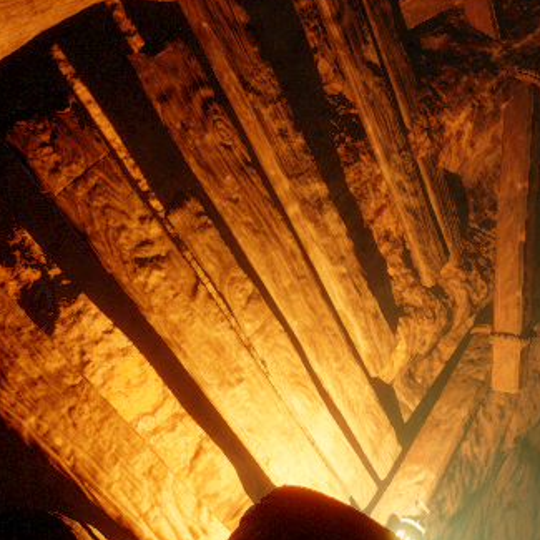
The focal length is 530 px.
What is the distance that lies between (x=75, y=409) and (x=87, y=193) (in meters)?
0.66

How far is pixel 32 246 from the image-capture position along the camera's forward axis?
214 cm

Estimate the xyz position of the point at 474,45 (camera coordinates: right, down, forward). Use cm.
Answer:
(117, -126, 307)

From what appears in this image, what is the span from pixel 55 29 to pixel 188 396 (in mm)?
1531

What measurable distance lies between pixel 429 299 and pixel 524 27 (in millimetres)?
1625

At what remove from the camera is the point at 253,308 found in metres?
2.17

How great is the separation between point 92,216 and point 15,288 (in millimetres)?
626

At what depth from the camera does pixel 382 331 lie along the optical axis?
9.01ft

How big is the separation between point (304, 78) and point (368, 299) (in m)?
1.15

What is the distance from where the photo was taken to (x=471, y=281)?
3279mm

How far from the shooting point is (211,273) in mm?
2037

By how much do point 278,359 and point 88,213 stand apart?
3.21ft

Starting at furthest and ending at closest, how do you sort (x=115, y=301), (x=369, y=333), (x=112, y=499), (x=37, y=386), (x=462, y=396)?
1. (x=462, y=396)
2. (x=369, y=333)
3. (x=115, y=301)
4. (x=112, y=499)
5. (x=37, y=386)

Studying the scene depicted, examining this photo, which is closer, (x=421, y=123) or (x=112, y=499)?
(x=112, y=499)

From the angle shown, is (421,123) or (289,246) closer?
(289,246)

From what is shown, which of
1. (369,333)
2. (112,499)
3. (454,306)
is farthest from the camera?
(454,306)

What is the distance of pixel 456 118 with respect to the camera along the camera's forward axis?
3026 millimetres

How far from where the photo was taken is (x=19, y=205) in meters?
2.11

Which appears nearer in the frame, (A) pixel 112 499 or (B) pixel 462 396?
(A) pixel 112 499

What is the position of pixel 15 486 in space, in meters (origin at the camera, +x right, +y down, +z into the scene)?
(-0.95, 0.82, 2.02)

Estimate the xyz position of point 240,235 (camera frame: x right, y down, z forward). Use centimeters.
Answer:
(-11, -13, 212)

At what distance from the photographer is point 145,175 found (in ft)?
7.54

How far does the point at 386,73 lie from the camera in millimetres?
2788
